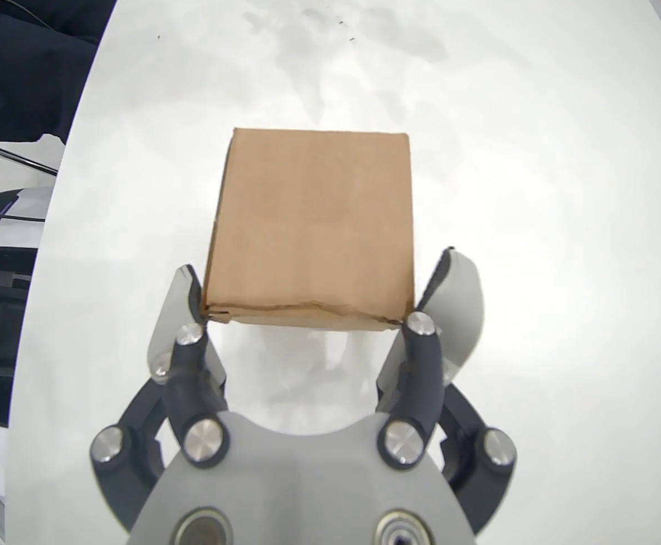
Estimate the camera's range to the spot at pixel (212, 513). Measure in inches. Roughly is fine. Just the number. 2
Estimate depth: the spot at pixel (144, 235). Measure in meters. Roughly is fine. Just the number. 0.19
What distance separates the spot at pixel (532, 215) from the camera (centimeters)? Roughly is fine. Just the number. 19
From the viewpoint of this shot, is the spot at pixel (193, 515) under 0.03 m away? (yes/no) No
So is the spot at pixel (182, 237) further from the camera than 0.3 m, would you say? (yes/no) No
